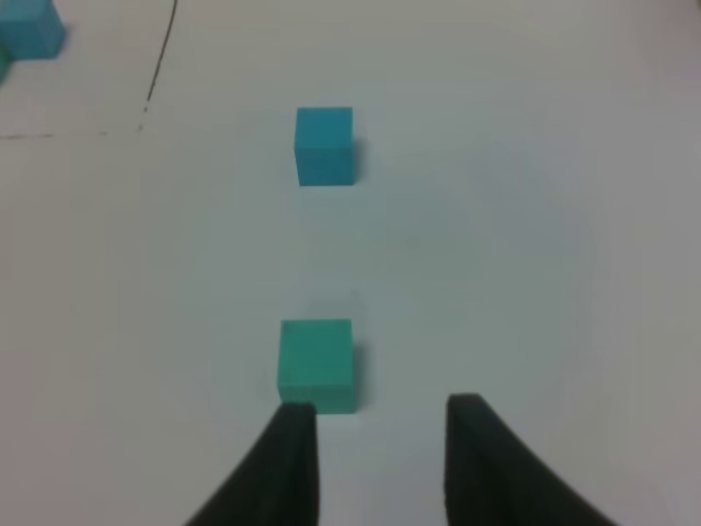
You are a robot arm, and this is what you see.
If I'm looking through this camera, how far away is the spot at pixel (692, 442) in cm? 36.1
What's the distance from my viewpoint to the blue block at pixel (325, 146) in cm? 45.2
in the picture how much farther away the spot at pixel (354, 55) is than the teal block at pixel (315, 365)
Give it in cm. 23.2
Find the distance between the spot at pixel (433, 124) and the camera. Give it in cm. 52.6
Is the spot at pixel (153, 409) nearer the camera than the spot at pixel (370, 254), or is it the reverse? spot at pixel (153, 409)
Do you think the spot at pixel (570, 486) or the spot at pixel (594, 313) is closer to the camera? spot at pixel (570, 486)
